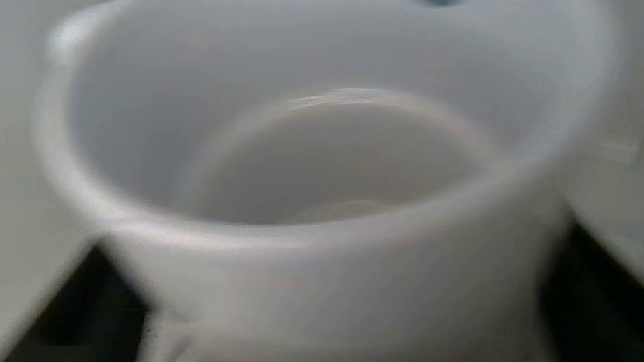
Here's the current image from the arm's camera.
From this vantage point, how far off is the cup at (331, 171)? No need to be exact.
About 0.12m
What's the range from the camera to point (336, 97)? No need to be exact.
About 0.13m
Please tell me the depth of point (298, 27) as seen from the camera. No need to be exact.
About 0.12m
